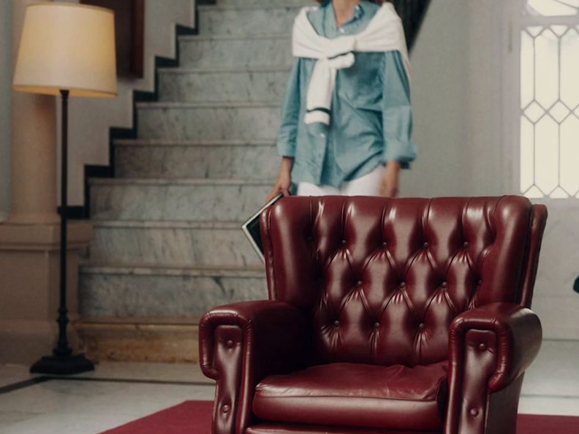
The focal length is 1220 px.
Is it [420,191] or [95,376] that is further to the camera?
[420,191]

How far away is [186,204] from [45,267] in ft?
2.98

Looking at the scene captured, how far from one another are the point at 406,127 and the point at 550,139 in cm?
351

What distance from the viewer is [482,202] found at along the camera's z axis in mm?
3293

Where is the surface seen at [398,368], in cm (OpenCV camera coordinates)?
(28, 39, 313)

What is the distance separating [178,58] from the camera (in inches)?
296

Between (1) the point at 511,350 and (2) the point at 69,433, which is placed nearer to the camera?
(1) the point at 511,350

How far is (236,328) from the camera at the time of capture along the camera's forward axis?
301 cm

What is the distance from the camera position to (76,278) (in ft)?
19.6

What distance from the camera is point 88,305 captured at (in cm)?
602

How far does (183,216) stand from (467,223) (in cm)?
322

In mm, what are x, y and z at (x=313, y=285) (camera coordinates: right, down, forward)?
(68, 189, 3393)

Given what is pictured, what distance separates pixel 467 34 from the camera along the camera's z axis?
7.38 metres

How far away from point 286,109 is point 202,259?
81.3 inches

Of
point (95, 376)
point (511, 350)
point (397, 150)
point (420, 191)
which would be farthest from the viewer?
point (420, 191)

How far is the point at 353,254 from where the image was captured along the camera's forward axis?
3407mm

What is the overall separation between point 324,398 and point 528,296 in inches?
26.5

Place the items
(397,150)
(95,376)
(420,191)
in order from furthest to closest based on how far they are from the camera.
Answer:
1. (420,191)
2. (95,376)
3. (397,150)

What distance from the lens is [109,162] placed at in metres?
6.83

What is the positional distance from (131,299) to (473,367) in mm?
3337

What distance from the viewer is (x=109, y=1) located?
6.83 m

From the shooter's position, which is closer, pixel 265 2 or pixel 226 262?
pixel 226 262

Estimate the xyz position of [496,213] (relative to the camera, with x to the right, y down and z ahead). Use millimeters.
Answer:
(555, -8, 3245)
